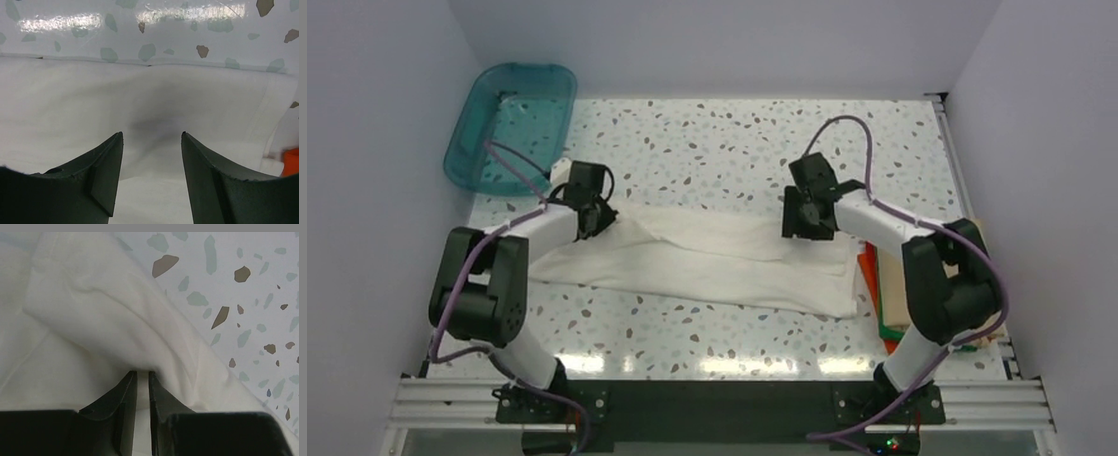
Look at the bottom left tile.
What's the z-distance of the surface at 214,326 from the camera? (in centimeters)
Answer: approx. 17.6 centimeters
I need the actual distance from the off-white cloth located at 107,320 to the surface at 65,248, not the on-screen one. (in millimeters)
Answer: approx. 58 millimeters
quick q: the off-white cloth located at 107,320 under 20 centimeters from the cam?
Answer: yes
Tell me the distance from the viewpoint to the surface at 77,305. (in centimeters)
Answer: approx. 13.3 centimeters
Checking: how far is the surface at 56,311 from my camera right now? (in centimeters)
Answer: approx. 12.7 centimeters
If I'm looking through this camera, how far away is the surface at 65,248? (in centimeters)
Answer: approx. 12.7 centimeters
